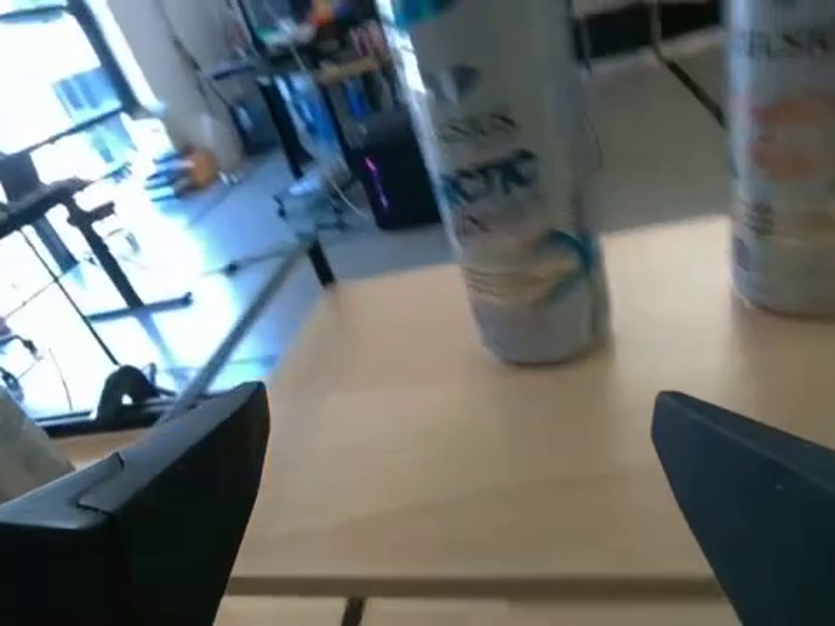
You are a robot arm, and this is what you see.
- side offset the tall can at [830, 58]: right by 10.5 centimetres
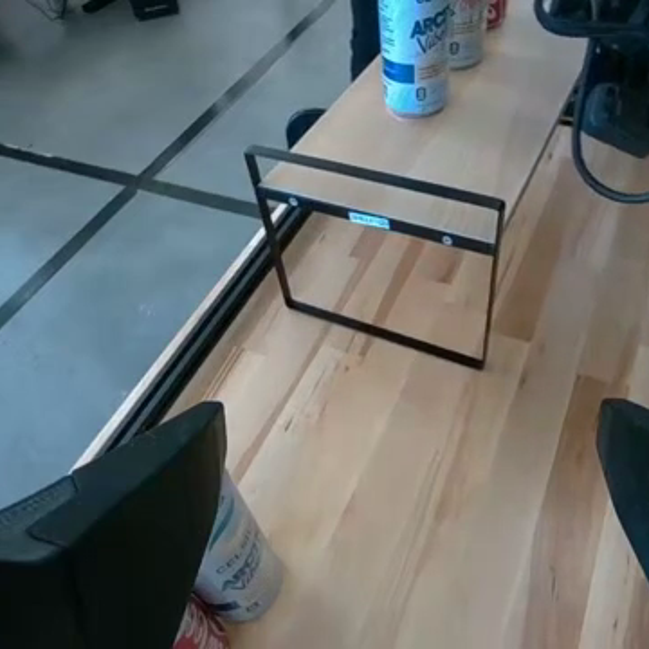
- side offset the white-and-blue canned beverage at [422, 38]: right by 3.7 centimetres
